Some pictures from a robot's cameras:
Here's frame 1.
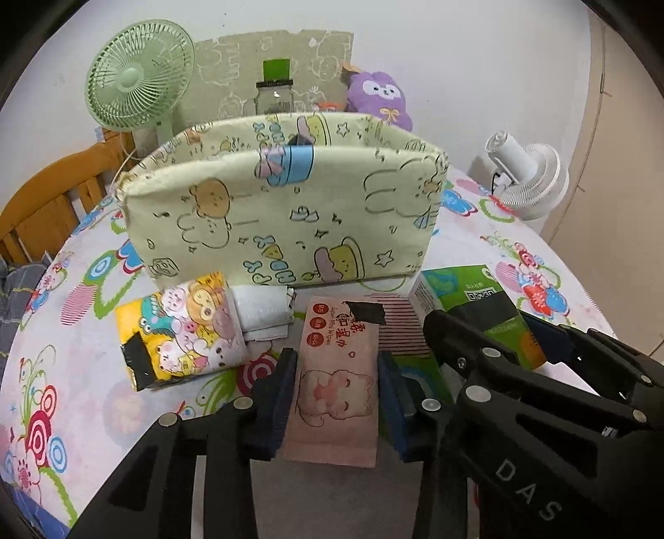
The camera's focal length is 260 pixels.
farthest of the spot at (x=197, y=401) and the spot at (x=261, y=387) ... spot at (x=197, y=401)
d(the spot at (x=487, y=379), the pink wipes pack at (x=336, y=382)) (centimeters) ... 7
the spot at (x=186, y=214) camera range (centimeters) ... 12
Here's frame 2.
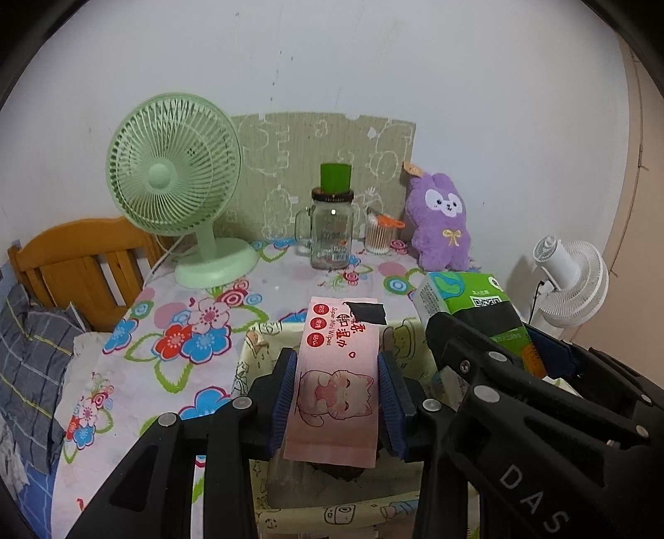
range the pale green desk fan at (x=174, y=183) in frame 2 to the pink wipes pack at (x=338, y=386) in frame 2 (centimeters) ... 32
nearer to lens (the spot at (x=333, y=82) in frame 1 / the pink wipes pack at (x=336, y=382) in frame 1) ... pink wipes pack at (x=336, y=382) in frame 1
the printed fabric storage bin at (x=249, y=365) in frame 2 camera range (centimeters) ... 18
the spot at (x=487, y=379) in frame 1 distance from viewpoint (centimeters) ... 7
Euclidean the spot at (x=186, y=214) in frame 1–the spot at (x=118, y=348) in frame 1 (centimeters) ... 12
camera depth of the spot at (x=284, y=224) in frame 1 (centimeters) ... 14
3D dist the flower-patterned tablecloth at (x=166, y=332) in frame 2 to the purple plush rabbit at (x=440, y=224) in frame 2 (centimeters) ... 52
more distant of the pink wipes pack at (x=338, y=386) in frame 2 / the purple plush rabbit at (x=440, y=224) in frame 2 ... purple plush rabbit
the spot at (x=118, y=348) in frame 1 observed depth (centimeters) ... 13
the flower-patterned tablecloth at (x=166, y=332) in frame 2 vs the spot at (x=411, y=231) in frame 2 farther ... spot at (x=411, y=231) in frame 2
